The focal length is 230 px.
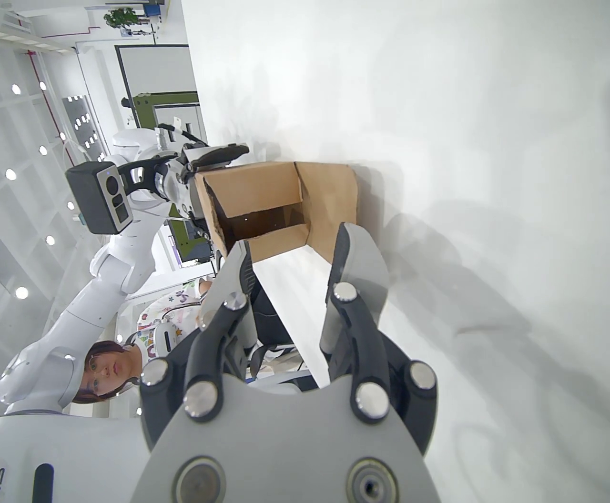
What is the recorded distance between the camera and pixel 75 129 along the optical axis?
4379 millimetres

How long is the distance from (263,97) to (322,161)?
11.5 cm

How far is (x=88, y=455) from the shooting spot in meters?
0.291

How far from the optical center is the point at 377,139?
117 mm

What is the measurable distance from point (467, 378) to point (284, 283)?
0.893 feet

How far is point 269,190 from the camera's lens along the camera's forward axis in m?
0.184

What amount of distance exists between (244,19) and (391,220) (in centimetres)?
24.4

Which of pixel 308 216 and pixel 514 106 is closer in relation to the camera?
pixel 514 106

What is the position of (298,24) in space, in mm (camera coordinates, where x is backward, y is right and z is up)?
(-143, -3, 142)

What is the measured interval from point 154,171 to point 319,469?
327 mm

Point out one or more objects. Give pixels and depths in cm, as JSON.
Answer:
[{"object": "person", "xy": [114, 367], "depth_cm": 69.8}]

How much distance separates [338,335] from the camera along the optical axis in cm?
8.0

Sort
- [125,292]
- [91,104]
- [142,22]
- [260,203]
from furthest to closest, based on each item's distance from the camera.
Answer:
[91,104] → [142,22] → [125,292] → [260,203]

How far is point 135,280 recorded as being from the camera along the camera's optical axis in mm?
516

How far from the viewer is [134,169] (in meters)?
0.267

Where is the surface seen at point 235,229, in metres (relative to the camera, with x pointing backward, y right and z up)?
(-0.217, -0.064, 0.009)

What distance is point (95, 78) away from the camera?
3.889 metres

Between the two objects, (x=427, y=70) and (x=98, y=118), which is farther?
(x=98, y=118)
